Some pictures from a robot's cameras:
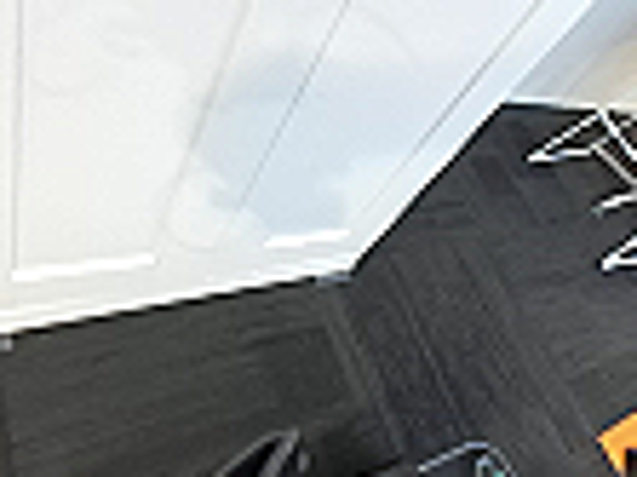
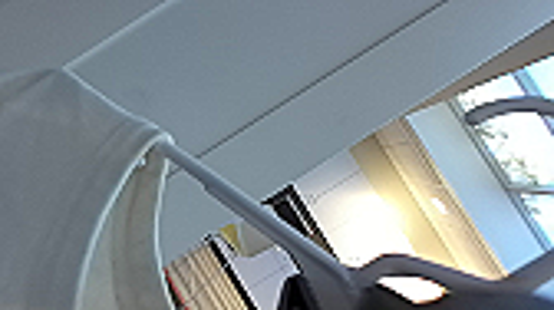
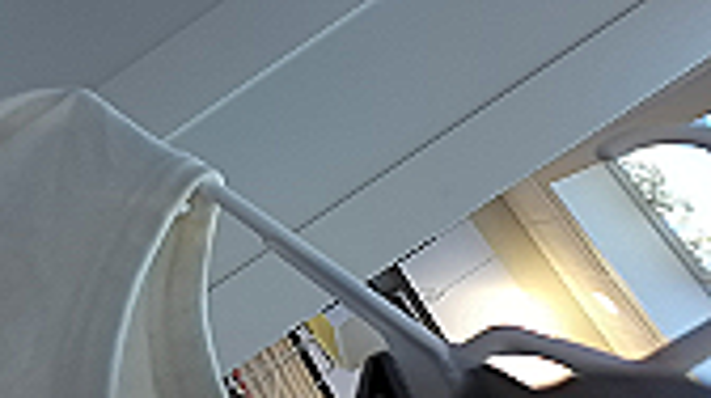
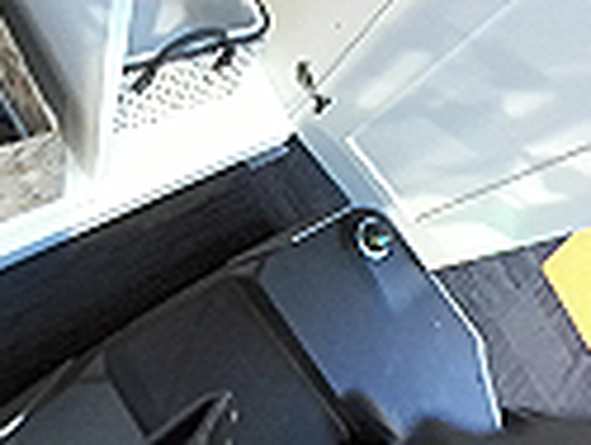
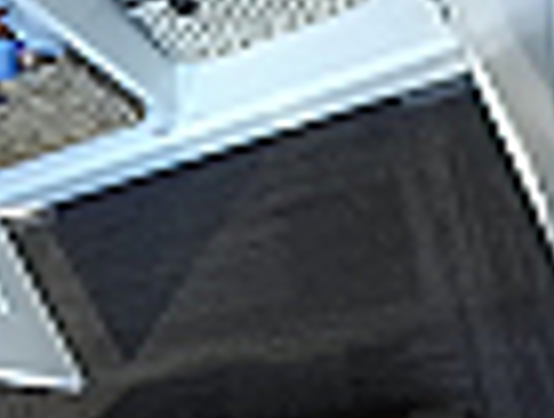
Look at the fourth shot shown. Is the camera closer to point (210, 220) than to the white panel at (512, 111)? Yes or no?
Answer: No
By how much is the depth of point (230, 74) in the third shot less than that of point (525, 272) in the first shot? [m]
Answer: 1.06
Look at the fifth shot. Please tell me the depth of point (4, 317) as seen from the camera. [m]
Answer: 0.97
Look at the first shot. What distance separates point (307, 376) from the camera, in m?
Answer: 1.07
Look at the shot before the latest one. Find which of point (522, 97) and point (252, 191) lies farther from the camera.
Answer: point (252, 191)
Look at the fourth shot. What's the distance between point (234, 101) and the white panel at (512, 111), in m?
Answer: 0.48
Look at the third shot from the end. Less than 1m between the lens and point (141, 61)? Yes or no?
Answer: Yes
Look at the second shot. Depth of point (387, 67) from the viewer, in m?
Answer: 0.41
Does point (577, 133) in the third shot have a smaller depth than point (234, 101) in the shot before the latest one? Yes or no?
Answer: Yes
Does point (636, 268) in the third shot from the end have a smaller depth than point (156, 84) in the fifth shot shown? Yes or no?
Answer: No
